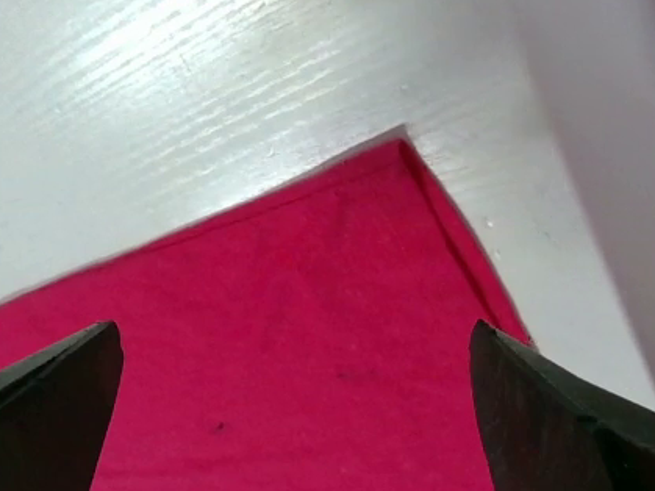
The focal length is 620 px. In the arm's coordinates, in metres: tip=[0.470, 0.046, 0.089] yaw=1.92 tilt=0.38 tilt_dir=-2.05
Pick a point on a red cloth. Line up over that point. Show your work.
Red cloth: at (293, 433)
Going straight down, the gripper lands at: (356, 204)
Offset right in the image ~ -0.026 m
Offset up in the image ~ -0.128 m
Image right, in the arm's axes = (cos(yaw), sin(yaw)) = (cos(1.92), sin(1.92)) = (-0.342, 0.940)
Image up, in the arm's axes = (-sin(yaw), cos(yaw)) = (-0.940, -0.342)
Move = offset right * image right + offset up * image up = -0.026 * (-0.342, 0.940) + (-0.128) * (-0.940, -0.342) = (0.129, 0.019) m
Target = tip + move = (0.470, 0.046) + (0.129, 0.019) = (0.599, 0.065) m
Length of the move = sqrt(0.129**2 + 0.019**2) = 0.130 m
Lined up before the move (within 0.02 m)? 0.130 >= 0.02, so no
